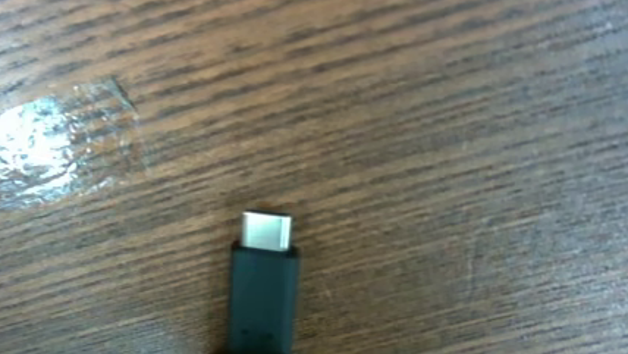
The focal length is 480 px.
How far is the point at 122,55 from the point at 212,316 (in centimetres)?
5.1

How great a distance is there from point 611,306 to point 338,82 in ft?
0.23

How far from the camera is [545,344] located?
0.10 meters

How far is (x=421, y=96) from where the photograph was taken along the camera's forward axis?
8.4 cm

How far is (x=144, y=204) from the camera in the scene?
0.08 metres

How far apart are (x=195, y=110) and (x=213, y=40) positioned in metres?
0.01

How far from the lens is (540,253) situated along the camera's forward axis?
94mm

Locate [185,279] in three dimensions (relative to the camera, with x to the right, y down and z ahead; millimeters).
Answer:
(-24, 20, 88)

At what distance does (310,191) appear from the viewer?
0.282 ft

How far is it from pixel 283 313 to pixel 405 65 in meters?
0.05

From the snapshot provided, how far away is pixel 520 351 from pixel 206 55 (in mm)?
83

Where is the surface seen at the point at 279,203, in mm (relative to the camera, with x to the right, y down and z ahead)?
(-6, 5, 86)

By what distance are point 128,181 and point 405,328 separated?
0.06 meters

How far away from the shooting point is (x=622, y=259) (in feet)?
0.31

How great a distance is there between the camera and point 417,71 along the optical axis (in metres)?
0.08

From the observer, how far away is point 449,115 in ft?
0.28

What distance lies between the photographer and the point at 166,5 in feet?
0.25

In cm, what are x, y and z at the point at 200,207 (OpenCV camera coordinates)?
(-2.1, 0.6, 8.5)
